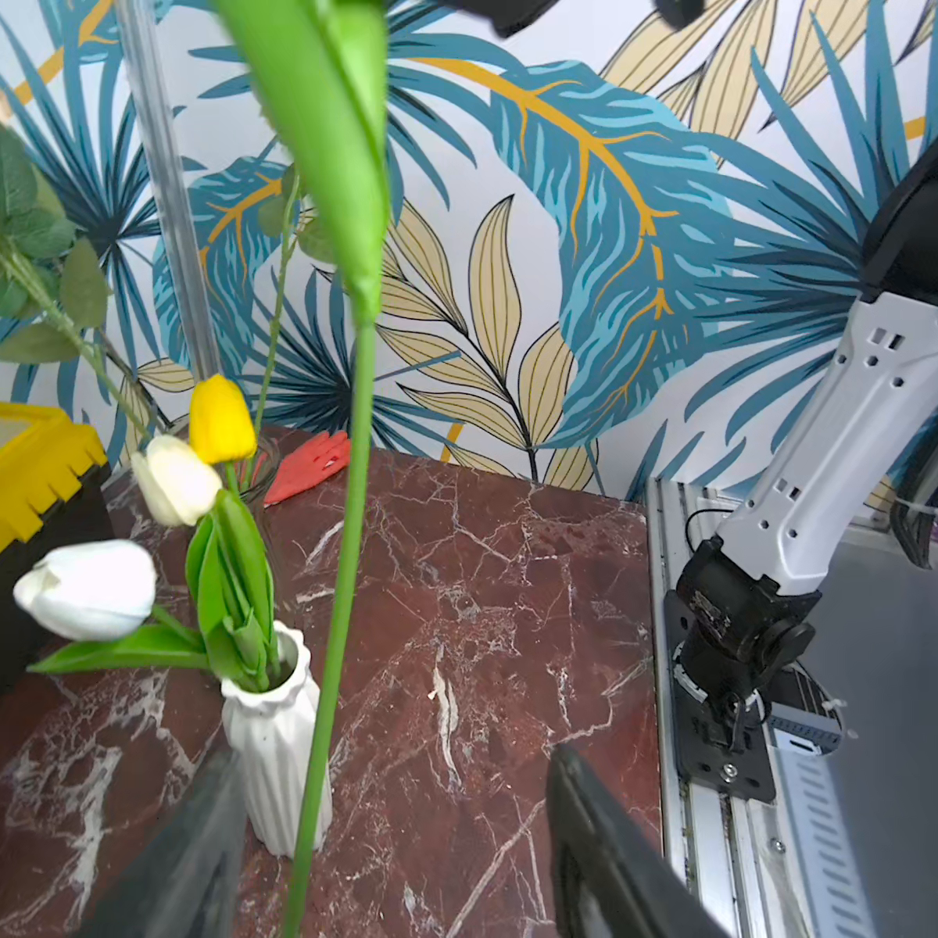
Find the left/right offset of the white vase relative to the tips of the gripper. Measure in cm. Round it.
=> 7 cm left
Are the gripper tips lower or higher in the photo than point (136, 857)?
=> Higher
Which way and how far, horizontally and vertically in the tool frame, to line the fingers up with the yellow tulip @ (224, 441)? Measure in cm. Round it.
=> 9 cm left, 2 cm down
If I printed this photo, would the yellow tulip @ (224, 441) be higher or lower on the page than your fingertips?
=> Higher
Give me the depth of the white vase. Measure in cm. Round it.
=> Approx. 30 cm
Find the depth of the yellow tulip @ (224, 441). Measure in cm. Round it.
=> Approx. 27 cm
